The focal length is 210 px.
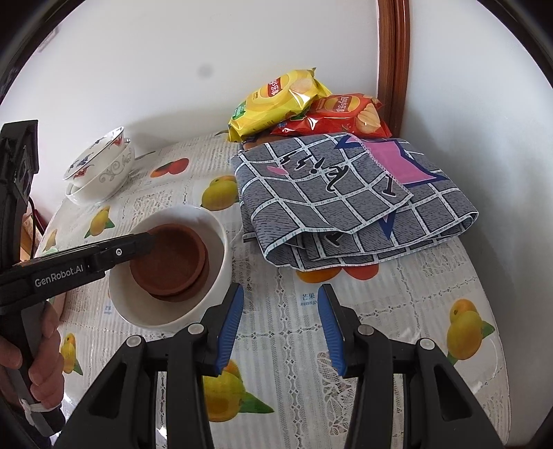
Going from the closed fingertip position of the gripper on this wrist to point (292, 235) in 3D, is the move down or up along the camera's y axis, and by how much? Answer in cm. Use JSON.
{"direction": "up", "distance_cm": 3.7}

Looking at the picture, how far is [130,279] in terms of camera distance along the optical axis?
162 mm

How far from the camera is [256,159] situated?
249 mm

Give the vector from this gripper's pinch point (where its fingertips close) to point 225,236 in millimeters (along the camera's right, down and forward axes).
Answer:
(-44, -35, 34)

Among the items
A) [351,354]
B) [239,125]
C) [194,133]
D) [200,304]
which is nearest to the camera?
[351,354]

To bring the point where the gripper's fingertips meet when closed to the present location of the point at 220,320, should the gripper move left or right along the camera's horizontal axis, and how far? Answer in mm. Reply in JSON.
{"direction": "left", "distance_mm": 26}

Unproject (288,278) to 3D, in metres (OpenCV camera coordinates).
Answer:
(0.007, 0.041, 0.199)

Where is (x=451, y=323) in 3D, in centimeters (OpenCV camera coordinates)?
(16.9, 8.7, 14.6)

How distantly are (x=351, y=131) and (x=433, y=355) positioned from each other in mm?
314

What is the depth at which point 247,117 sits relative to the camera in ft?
1.018

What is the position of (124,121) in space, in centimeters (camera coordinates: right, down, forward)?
(-37.8, -27.6, 35.7)

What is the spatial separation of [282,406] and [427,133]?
1.695 feet

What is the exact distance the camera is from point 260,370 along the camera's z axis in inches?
5.95

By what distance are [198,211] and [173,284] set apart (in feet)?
0.231

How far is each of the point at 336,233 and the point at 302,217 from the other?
1.88 inches

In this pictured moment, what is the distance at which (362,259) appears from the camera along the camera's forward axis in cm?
19.4

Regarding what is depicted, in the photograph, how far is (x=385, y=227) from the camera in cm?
20.0

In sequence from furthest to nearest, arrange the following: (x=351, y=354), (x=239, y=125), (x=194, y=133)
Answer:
1. (x=194, y=133)
2. (x=239, y=125)
3. (x=351, y=354)

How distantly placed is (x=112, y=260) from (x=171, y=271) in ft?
0.200

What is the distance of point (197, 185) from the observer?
0.293 meters

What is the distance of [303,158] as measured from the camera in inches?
9.71

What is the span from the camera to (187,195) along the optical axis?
287 millimetres

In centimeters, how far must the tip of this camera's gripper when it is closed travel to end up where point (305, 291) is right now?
6.7

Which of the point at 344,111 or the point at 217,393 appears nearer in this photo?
the point at 217,393

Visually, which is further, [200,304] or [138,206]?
[138,206]

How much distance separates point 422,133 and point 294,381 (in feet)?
1.653

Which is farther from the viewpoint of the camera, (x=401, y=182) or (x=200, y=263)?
(x=401, y=182)
